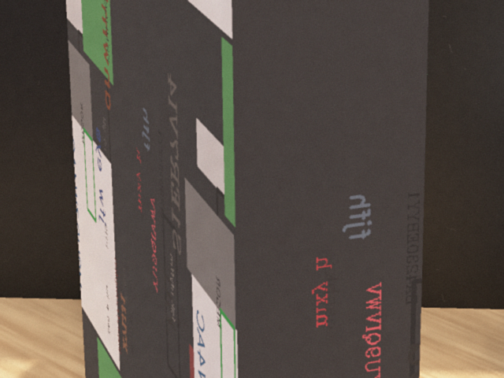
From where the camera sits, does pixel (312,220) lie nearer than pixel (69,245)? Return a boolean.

True

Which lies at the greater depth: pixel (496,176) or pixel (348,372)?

Pixel (496,176)

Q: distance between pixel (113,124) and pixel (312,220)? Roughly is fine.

Around 0.12 m

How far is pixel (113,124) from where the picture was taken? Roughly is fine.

Around 0.56 m

